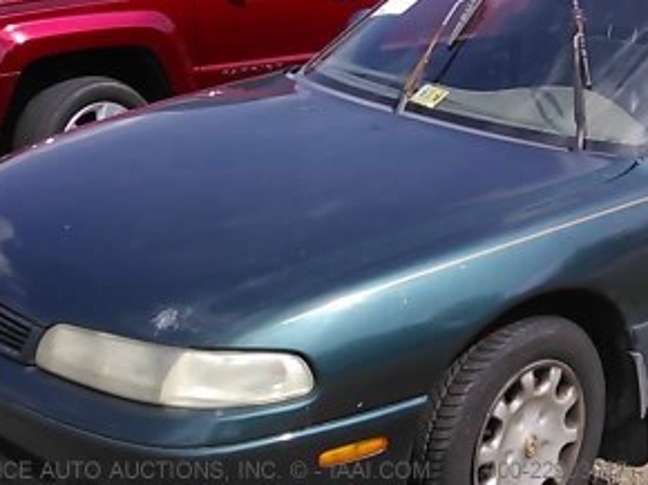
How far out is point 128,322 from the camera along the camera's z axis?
280cm

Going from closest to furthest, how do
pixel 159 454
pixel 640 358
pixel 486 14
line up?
pixel 159 454 < pixel 640 358 < pixel 486 14

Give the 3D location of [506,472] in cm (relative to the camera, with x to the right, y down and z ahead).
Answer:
(48, 60, 312)

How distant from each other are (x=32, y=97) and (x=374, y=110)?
2.72 m

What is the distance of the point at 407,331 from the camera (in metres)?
2.80

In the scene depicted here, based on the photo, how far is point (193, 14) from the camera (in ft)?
20.3

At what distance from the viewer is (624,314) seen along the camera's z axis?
3.21 m

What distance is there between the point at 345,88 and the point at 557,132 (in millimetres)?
891

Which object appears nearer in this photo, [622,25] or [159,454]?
[159,454]

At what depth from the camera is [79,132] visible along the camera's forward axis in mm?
4023

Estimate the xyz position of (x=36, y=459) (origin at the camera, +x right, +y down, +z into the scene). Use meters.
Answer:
(-0.67, 0.51, 2.95)

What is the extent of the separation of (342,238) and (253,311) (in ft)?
1.08

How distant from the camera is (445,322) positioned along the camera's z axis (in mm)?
2848

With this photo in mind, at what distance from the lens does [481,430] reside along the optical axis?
2.98 metres

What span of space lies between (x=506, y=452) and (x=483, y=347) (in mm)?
317

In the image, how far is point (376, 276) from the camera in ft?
9.24

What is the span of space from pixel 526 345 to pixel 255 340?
73 cm

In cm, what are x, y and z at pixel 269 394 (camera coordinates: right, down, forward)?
(-12, 34, 270)

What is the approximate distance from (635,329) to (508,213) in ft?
1.76

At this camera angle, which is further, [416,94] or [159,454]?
[416,94]

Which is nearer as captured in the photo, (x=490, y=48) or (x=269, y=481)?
(x=269, y=481)

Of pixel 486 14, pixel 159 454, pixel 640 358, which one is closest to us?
pixel 159 454

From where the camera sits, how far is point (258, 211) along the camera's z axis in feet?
10.3
